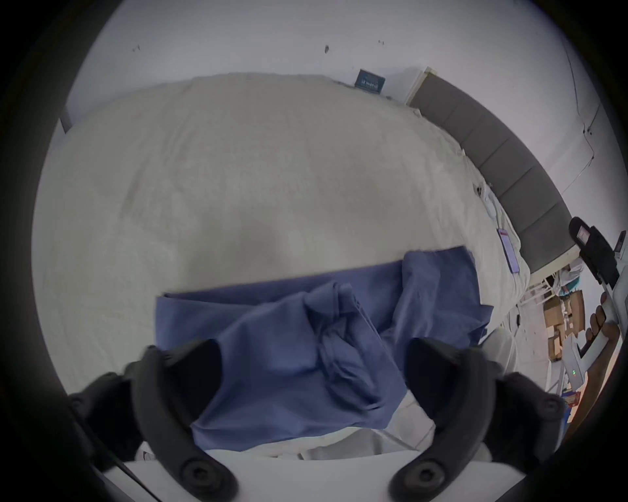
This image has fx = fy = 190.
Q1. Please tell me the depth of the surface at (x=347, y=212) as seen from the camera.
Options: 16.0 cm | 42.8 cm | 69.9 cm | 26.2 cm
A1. 26.2 cm

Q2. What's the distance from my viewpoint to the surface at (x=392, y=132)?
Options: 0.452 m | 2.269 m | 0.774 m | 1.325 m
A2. 0.452 m

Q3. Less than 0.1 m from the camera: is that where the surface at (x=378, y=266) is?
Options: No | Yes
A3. No

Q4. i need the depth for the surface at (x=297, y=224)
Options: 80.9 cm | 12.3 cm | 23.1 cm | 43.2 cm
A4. 23.1 cm

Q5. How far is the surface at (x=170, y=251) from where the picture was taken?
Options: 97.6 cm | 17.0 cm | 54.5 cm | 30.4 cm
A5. 17.0 cm

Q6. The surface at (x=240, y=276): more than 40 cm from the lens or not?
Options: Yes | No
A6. No

